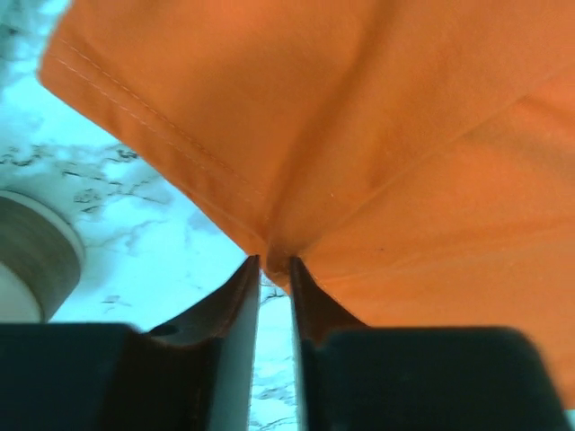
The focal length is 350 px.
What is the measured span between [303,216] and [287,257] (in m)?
0.02

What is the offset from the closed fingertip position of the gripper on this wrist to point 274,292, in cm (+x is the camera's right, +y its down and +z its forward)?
(-0.2, 2.1, 4.2)

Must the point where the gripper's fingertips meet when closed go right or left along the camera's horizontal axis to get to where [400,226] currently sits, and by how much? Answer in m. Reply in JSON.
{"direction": "right", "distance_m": 0.053}

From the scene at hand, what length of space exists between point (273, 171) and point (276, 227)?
0.081 ft

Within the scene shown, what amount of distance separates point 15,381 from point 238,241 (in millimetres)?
131

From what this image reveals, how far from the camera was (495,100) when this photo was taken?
0.389 feet

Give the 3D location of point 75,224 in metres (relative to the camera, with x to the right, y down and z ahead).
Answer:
(-0.110, 0.003, 0.179)

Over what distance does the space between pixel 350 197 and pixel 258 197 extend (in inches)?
1.51

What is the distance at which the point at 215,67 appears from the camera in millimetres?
121

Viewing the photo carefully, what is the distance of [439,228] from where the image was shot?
0.486ft

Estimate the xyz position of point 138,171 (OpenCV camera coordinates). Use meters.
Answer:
(-0.068, -0.022, 0.157)

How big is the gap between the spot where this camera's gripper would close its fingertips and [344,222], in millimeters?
34

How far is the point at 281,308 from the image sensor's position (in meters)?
0.20

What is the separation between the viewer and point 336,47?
0.12 metres

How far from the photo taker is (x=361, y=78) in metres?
0.12

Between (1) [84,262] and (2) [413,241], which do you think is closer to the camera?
(2) [413,241]

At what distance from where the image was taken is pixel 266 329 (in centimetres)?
21.0

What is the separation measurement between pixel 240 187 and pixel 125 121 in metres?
0.05

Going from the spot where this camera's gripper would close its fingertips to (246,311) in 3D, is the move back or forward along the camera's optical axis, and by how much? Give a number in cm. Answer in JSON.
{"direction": "back", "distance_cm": 4.6}

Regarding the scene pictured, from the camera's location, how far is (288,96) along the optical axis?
12.6cm

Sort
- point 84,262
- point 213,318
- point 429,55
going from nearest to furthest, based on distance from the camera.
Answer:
point 213,318 → point 429,55 → point 84,262

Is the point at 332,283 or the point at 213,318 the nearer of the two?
the point at 213,318

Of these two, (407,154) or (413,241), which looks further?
(413,241)

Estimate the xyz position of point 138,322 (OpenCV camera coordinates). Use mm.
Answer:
(-95, 65, 220)

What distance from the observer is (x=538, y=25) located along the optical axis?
0.11m

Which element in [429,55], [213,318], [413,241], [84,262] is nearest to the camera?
[213,318]

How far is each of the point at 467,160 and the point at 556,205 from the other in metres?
0.04
